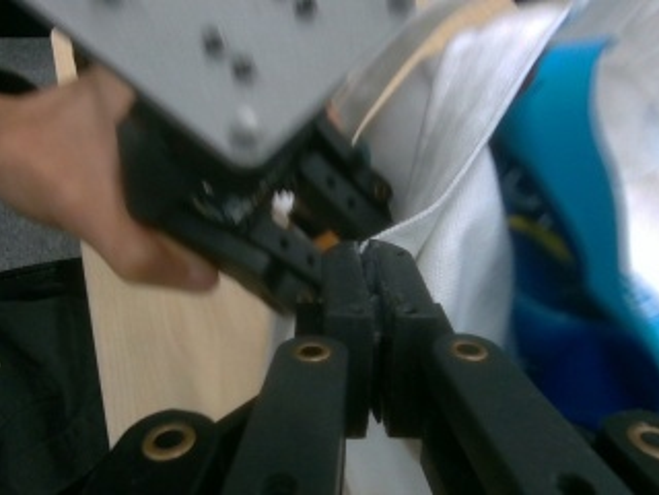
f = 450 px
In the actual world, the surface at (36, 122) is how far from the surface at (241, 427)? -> About 140 mm.
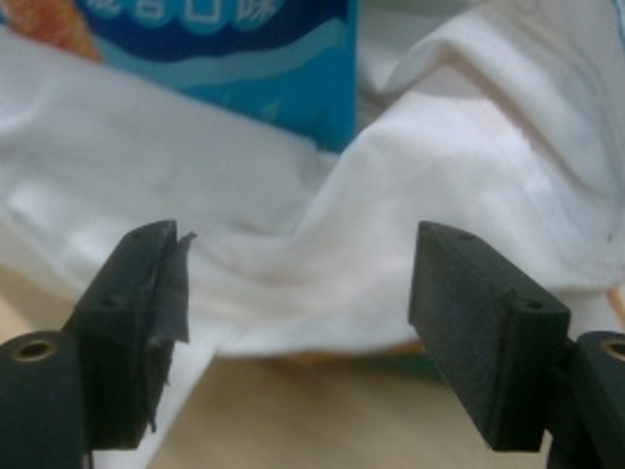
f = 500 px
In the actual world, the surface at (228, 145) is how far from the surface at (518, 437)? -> About 148 mm.
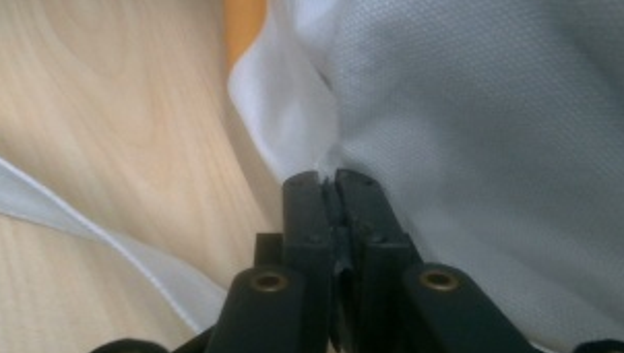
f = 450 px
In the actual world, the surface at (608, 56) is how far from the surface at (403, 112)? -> About 36 mm.
